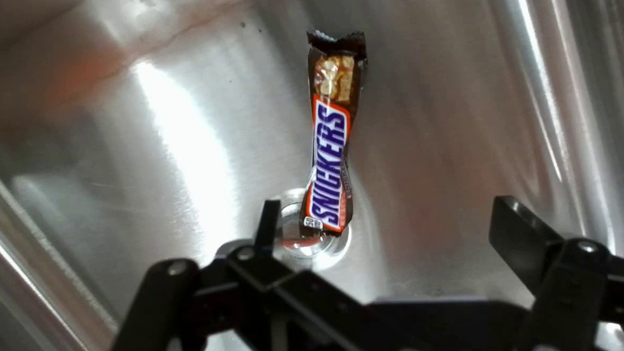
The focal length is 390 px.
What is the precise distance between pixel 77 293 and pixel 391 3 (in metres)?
0.288

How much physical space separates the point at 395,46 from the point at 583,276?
0.545 ft

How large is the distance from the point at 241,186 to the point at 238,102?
0.191ft

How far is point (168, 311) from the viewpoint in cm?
9.1

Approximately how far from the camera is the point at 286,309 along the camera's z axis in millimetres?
90

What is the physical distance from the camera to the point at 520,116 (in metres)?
0.228

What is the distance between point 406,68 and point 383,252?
0.421ft

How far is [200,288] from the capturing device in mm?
108

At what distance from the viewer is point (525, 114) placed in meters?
0.227

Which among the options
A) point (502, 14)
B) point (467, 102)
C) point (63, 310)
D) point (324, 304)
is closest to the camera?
point (324, 304)

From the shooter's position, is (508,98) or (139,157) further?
(139,157)

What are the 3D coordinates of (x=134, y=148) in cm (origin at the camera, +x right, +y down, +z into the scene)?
(-11.8, -1.8, 25.8)

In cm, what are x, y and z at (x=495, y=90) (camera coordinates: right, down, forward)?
(10.7, -5.0, 22.6)

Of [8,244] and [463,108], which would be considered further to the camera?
[8,244]

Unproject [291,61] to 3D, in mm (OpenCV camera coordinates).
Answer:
(-12, -69, 234)

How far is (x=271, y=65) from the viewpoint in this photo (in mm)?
235

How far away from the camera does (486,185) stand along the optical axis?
251mm

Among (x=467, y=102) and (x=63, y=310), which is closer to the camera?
(x=467, y=102)

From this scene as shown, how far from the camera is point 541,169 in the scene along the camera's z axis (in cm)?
23.9

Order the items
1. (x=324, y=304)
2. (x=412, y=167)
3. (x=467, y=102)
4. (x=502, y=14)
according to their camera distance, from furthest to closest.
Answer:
(x=412, y=167), (x=467, y=102), (x=502, y=14), (x=324, y=304)

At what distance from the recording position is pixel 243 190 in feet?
0.879

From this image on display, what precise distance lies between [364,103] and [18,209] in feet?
0.788

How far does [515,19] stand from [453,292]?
0.185 meters
